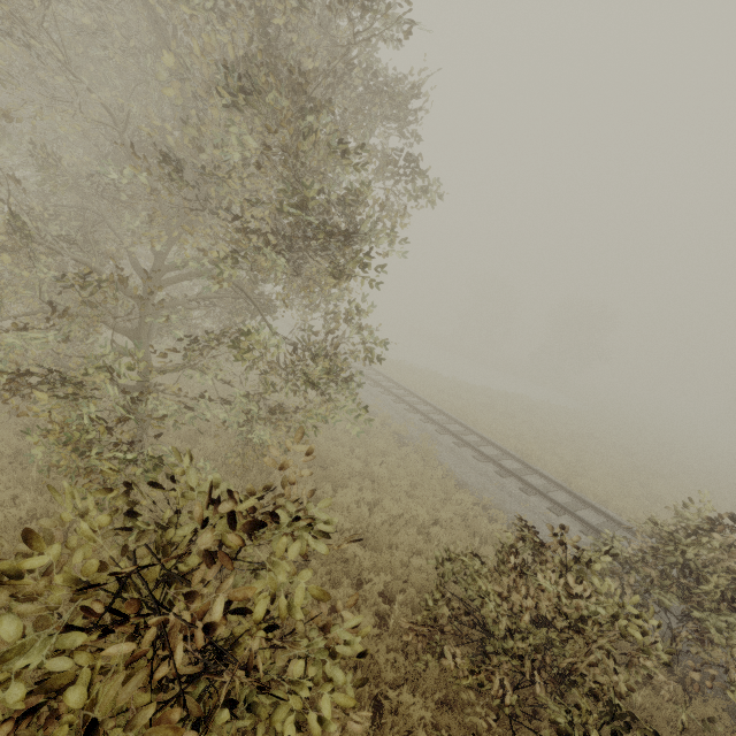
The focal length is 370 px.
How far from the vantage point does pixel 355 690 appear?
5074 millimetres

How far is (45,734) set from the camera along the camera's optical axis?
202cm

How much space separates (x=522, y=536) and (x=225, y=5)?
8452 mm

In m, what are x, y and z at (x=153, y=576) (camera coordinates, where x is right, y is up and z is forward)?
(-1.43, -1.39, 2.45)

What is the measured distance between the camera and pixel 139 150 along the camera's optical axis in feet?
25.2

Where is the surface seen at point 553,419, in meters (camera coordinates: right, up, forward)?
(12.56, -3.46, 24.89)

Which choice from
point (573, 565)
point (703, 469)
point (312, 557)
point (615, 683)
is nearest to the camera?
point (573, 565)

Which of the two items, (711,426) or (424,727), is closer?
(424,727)

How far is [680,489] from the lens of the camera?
1853cm

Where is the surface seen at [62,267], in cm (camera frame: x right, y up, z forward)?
(-673, 222, 811)

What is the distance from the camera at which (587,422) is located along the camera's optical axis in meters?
29.1

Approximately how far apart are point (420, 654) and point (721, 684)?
4832mm

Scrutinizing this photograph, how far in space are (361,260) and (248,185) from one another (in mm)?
1677

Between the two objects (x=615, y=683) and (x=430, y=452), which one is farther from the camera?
(x=430, y=452)

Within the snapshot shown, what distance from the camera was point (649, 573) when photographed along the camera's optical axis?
699 centimetres

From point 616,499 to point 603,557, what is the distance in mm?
11468

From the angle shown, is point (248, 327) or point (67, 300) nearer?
point (248, 327)

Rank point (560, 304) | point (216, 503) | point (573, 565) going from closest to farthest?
point (216, 503) < point (573, 565) < point (560, 304)

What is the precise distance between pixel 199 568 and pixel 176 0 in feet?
22.9

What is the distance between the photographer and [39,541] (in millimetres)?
2061
